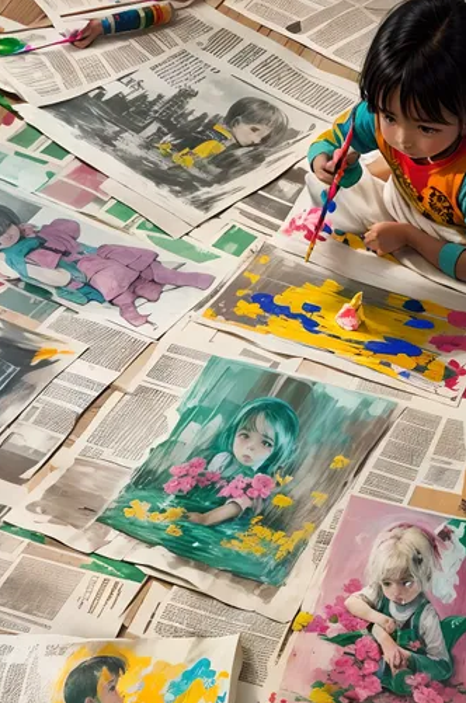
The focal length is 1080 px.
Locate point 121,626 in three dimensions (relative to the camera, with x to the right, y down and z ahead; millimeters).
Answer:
(-131, 322, 1246)

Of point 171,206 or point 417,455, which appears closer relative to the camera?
point 417,455

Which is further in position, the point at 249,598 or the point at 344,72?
the point at 344,72

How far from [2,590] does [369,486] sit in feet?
1.56

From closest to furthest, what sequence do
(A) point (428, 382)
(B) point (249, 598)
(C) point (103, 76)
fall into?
(B) point (249, 598) < (A) point (428, 382) < (C) point (103, 76)

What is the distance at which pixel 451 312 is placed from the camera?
1.57m

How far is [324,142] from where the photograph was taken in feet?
5.38

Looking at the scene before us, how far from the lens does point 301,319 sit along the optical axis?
61.4 inches

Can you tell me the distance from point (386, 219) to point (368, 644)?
0.69 metres

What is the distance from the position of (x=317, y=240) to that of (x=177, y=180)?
258mm

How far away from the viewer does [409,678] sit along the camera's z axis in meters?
1.19

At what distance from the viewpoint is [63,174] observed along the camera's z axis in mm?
1756

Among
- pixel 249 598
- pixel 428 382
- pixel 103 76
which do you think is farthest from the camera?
pixel 103 76

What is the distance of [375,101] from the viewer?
1.44 metres

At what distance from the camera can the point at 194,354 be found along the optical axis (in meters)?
1.52

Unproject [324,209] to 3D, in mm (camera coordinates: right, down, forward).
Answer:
(136, -209, 1605)

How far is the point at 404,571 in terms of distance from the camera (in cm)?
128

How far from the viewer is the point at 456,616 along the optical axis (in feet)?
4.07

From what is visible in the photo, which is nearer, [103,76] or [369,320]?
[369,320]

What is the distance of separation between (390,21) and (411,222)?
1.04 feet

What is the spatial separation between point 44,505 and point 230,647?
317mm

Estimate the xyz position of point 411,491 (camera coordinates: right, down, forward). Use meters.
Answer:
(0.23, 0.18, 1.37)

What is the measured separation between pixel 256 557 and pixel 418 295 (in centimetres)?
51
